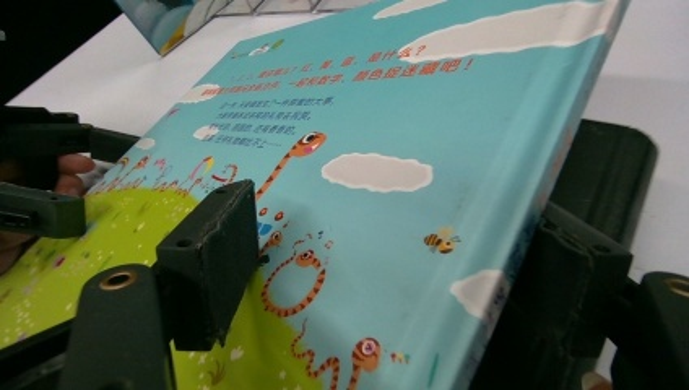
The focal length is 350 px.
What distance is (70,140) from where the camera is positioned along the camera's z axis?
0.240 m

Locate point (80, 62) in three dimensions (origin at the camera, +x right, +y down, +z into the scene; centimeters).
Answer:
(-33.5, -17.0, 44.6)

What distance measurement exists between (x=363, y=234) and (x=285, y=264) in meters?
0.023

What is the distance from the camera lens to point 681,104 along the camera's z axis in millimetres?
164

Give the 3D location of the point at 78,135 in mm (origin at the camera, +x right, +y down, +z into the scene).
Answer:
(-183, -42, 242)

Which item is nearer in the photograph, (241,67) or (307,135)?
(307,135)

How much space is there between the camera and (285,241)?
97mm

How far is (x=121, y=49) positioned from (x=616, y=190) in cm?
51.2

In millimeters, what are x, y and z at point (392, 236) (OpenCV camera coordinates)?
(11, 9, 80)

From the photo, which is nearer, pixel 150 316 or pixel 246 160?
pixel 150 316

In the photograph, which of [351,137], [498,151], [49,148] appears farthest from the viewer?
[49,148]

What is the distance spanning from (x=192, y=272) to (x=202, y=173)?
0.341ft

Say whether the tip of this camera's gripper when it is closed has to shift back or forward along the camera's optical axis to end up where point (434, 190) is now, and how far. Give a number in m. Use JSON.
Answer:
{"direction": "back", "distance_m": 0.030}

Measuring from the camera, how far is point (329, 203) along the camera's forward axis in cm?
9.7

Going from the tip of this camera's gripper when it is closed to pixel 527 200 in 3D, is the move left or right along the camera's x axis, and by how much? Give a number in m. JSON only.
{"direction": "right", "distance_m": 0.028}

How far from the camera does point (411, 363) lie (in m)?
0.061

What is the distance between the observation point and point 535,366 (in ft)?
0.269

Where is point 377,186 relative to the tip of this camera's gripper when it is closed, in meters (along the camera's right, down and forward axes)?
(0.000, -0.011, -0.020)

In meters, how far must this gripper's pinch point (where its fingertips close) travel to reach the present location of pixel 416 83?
0.047

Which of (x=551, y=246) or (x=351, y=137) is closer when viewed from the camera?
(x=551, y=246)

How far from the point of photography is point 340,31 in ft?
0.626

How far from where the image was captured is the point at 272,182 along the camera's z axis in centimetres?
12.1

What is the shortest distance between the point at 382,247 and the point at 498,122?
1.64 inches

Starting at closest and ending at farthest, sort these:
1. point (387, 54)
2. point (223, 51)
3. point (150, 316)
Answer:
point (150, 316), point (387, 54), point (223, 51)

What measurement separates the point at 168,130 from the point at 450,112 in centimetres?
18.9

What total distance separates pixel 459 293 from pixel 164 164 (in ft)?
0.577

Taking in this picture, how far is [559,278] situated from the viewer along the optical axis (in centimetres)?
7.0
